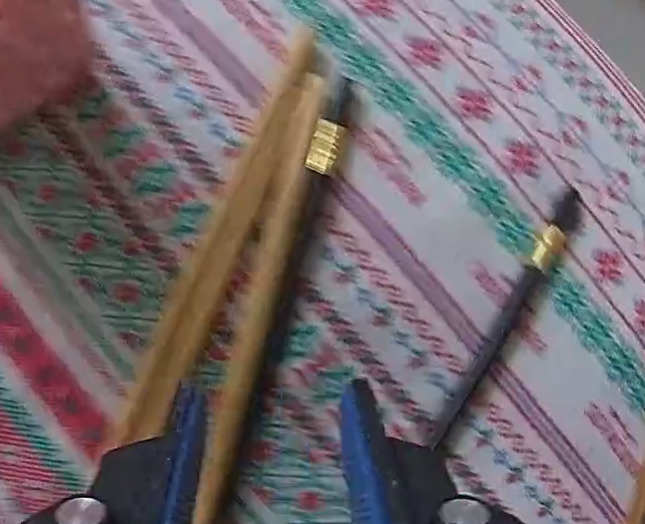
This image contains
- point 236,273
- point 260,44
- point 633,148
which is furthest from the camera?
point 633,148

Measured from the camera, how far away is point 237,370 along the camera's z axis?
0.601 feet

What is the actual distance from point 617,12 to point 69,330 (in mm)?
697

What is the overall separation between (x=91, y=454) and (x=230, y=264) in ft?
0.240

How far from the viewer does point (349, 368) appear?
19.5 centimetres

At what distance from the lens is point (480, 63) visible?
23.7 cm

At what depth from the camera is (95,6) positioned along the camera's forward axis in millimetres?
204

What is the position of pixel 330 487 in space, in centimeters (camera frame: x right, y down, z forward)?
(0.3, 7.1, 18.5)

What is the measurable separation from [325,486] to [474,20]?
0.191m

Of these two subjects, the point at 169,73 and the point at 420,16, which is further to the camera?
the point at 420,16

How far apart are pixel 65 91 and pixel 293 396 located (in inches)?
4.90

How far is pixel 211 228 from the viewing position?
19.2 cm

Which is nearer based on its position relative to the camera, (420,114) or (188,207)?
(188,207)

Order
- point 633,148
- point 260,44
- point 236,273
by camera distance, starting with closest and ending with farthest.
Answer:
point 236,273 → point 260,44 → point 633,148

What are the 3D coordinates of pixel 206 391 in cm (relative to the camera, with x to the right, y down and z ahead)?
(-3.5, 3.9, 18.3)

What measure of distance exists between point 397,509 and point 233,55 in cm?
17.4

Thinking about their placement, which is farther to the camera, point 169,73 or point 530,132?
point 530,132

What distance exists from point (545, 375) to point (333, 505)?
0.089 metres

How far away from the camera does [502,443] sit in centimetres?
20.2

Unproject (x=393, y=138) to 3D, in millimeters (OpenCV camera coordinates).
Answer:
(26, -44, 219)

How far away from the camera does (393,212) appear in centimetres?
21.2

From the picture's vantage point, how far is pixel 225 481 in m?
0.179

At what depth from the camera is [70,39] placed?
16.4cm
